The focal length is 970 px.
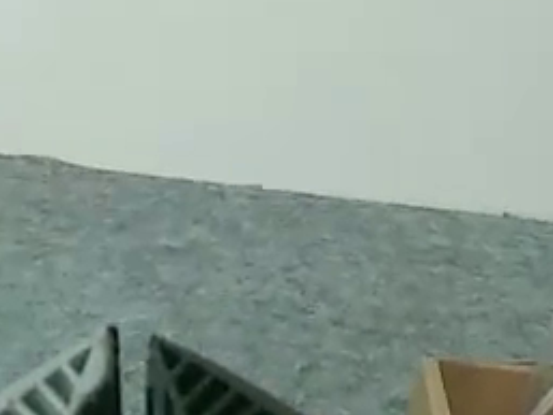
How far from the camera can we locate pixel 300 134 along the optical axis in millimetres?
474

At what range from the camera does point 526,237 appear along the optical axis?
469mm

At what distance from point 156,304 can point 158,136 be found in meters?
0.12

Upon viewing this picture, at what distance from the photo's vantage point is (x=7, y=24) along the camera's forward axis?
0.45 m

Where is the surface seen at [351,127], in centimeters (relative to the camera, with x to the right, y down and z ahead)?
(3.6, -3.9, 47.2)

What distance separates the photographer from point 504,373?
30.2 centimetres

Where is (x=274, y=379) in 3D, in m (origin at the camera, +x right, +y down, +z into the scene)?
(-0.001, 0.063, 0.355)

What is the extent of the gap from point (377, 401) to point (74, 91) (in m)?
0.21

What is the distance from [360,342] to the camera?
37.9 centimetres

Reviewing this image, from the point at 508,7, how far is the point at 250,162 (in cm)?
14.1

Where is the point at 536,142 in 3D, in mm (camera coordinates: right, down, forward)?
(124, -31, 473)

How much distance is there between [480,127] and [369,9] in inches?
3.19

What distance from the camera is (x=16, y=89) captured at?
0.47 m

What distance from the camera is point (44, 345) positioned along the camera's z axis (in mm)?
346

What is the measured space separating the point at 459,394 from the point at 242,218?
6.61 inches

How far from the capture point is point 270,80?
461 mm

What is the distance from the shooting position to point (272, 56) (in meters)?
0.46

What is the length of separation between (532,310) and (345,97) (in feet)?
0.43
